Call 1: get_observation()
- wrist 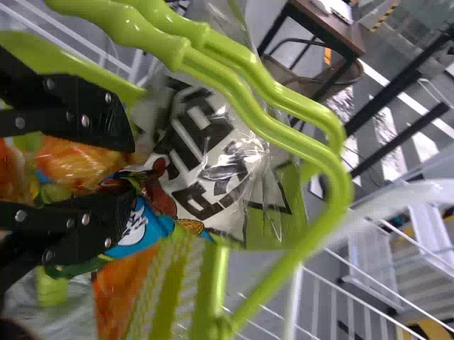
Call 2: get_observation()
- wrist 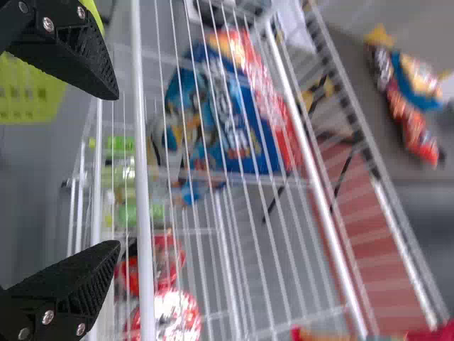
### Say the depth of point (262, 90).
0.46 m

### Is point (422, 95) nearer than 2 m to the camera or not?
Yes

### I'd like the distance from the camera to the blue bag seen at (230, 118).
0.44 m

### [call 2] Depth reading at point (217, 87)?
0.46 m

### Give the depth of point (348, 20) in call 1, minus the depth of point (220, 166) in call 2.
0.70 m

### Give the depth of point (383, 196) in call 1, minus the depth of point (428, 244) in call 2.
-2.16 m

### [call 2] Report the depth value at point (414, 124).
1.06 m

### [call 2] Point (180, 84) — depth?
0.48 m

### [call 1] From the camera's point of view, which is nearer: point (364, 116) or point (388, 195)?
Point (388, 195)

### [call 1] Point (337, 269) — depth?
1.64 m

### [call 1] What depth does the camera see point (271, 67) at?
1.65 m

